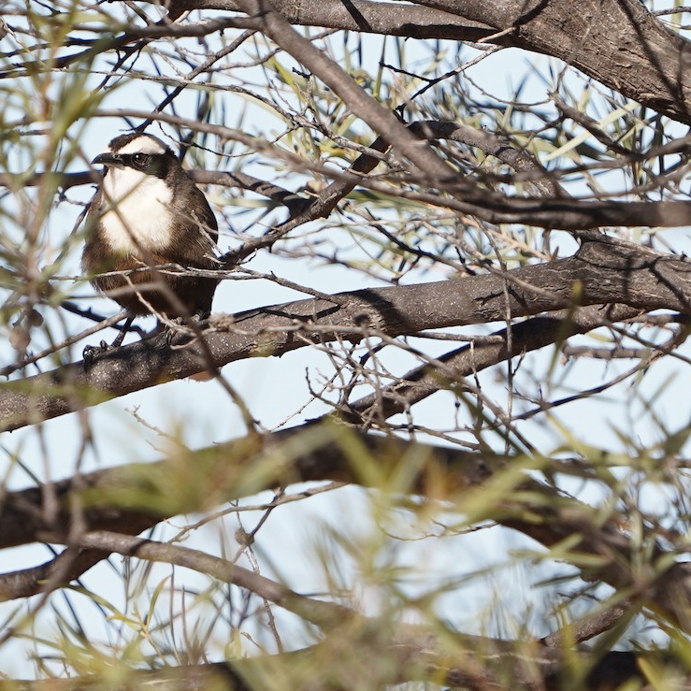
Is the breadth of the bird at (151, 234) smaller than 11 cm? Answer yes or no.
Yes.
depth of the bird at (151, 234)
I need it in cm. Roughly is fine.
108
